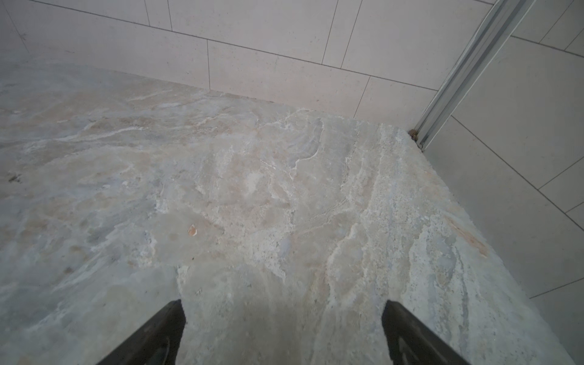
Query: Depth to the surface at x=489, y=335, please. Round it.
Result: Relative to the camera, the surface at x=489, y=335 sits at a depth of 18 cm.
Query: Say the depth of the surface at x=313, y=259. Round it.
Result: The range from the camera to the surface at x=313, y=259 is 19 cm.
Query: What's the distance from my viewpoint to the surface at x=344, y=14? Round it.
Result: The estimated depth of the surface at x=344, y=14 from the camera is 34 cm.
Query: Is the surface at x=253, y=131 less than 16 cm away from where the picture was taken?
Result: nope
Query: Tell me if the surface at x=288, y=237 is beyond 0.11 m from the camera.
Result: yep
